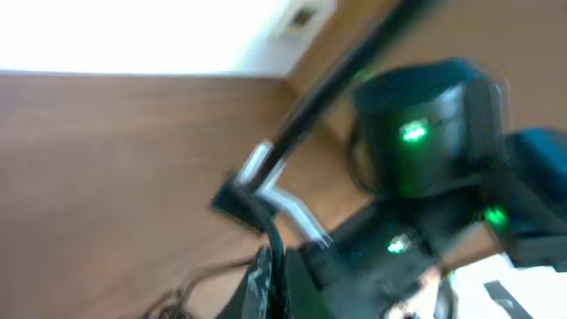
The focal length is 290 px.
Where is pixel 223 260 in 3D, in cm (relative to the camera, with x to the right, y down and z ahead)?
(-9.3, 15.2, 43.8)

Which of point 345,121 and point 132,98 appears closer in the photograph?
point 132,98

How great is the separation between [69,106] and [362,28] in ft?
2.531

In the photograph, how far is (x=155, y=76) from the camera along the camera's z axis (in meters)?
0.616

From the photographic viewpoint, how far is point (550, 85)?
0.647m

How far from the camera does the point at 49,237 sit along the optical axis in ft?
1.070

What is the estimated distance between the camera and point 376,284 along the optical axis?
16.6 cm

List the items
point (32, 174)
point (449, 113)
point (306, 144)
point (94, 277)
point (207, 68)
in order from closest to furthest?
point (449, 113)
point (94, 277)
point (32, 174)
point (207, 68)
point (306, 144)

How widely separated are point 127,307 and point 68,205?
14.8cm

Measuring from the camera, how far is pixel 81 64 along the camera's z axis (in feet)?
1.628

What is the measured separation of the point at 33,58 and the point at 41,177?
0.212 m

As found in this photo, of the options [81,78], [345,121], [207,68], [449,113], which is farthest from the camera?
[345,121]

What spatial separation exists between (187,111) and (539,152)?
573 mm

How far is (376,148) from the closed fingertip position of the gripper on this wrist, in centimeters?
9.4

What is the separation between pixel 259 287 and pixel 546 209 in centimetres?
17.0

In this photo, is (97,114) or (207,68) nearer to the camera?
(97,114)

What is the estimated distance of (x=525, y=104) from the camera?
2.230ft

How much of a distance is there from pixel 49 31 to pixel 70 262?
0.342 meters

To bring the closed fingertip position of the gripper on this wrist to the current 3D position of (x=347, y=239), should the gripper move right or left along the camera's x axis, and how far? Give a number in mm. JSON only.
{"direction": "right", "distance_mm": 40}

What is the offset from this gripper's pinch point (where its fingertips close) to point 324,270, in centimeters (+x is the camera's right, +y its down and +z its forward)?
(2.3, 2.8, 6.4)

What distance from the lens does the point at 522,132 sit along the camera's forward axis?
190 millimetres

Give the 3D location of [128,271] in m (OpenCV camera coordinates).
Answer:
(-0.192, 0.138, 0.352)

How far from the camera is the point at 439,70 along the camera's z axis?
0.512 feet

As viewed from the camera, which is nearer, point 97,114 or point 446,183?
point 446,183

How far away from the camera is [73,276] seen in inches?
12.43

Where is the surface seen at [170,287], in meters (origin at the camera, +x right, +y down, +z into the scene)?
(-0.147, 0.165, 0.369)

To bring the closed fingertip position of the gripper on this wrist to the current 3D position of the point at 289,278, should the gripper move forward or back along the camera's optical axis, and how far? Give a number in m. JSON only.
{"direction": "back", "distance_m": 0.024}
